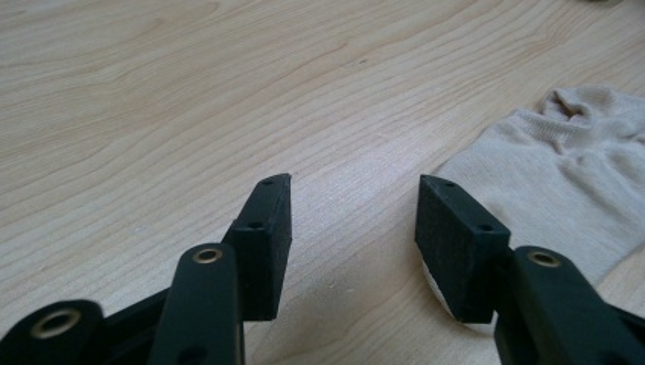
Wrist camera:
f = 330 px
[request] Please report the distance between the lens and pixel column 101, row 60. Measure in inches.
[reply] ~8.2 in.
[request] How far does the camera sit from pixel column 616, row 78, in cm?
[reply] ~21.7 cm.
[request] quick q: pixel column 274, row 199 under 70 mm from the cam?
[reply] No.
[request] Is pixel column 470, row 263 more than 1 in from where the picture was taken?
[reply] Yes.
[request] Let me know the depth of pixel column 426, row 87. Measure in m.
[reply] ~0.204 m.
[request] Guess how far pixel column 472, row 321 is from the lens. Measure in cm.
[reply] ~7.6 cm.
